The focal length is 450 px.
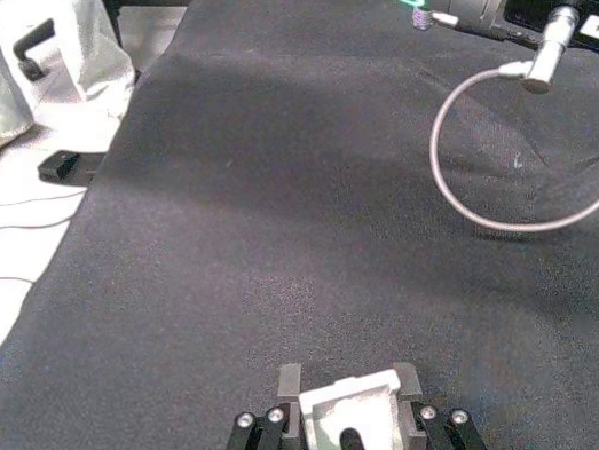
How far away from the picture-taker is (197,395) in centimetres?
19.7

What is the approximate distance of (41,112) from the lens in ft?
4.432

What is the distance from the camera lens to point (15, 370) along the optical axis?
21.0 cm

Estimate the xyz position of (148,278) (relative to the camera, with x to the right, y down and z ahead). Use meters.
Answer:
(-0.076, 0.027, 0.230)

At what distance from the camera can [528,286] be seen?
20.9 cm

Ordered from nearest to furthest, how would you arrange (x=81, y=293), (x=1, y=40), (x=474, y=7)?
1. (x=474, y=7)
2. (x=81, y=293)
3. (x=1, y=40)

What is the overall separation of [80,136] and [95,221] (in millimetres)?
1180

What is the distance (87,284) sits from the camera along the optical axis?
0.231 metres

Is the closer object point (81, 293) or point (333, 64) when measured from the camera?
point (81, 293)

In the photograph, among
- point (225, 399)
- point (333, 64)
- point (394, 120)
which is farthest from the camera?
point (333, 64)

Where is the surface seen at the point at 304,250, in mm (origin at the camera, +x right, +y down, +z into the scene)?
(2, 13, 230)

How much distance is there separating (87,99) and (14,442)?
46.75 inches

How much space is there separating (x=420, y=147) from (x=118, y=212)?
0.175 m

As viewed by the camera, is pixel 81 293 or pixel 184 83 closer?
pixel 81 293

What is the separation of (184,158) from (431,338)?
17.0cm

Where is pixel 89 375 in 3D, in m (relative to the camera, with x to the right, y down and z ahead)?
(-0.095, 0.068, 0.206)

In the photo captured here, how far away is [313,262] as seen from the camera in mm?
226

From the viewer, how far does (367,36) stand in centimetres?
31.2

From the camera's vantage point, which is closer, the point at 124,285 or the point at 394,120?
the point at 124,285

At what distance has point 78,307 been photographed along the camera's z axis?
0.225 m

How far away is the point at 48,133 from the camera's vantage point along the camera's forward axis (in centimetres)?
130.6

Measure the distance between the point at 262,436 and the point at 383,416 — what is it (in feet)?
0.141

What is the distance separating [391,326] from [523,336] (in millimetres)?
59
